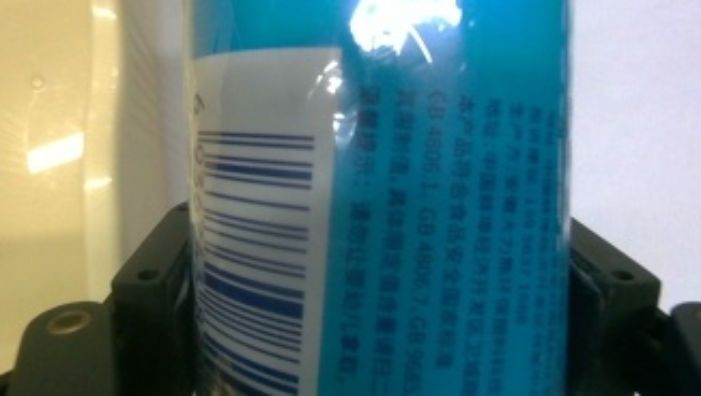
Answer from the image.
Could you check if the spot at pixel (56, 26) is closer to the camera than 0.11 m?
No
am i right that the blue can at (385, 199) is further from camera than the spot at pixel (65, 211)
No
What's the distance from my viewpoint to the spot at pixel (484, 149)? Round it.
Approximately 0.06 m.
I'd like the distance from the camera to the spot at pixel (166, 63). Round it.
About 0.28 m from the camera.
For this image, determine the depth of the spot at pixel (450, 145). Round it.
About 0.06 m from the camera.
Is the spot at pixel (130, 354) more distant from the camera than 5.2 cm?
Yes
